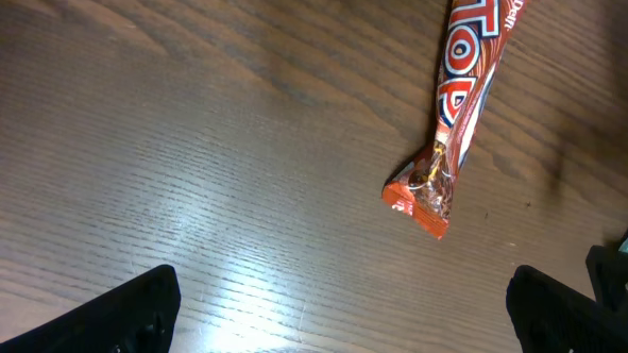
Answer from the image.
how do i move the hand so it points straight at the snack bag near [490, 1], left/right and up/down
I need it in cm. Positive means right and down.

9.2, -6.8

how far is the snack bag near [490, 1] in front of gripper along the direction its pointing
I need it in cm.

16.6

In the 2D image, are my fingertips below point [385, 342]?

no

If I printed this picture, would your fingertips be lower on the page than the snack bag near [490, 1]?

yes

